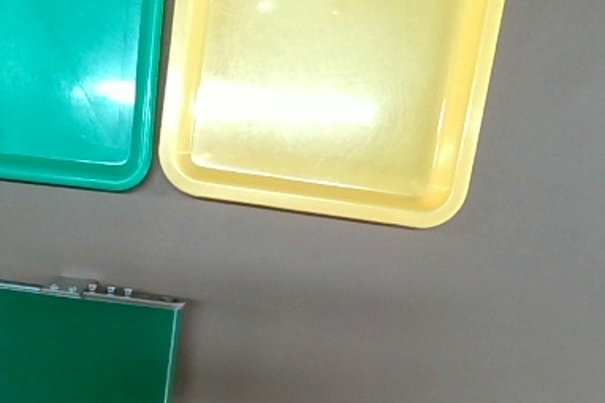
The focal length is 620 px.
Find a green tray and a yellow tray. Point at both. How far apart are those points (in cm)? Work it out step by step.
Green tray: at (8, 15), depth ≈ 52.0 cm
Yellow tray: at (334, 26), depth ≈ 52.4 cm
Gap across the image ≈ 27.9 cm
Depth gap = 52.4 − 52.0 = 0.4 cm
Distance = √(gap across the image² + depth gap²) = √(27.9² + 0.4²) = 27.9 cm
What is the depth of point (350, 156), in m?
0.543
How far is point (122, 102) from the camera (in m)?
0.532
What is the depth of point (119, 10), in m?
0.519
